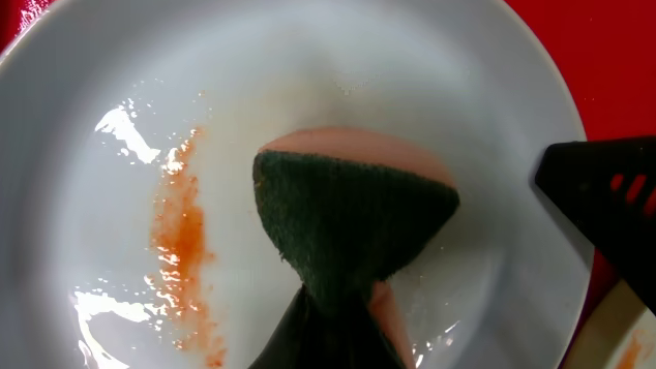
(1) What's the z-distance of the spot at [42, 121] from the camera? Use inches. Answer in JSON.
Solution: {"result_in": 3}
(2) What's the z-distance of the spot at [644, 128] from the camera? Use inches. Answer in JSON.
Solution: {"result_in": 5}
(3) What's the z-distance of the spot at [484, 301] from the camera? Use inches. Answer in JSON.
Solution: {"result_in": 5}
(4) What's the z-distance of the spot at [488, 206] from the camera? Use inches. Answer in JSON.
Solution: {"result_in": 4}
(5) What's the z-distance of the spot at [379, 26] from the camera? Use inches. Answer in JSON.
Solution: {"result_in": 4}
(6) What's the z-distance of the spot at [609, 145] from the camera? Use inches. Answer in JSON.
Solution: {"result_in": 3}
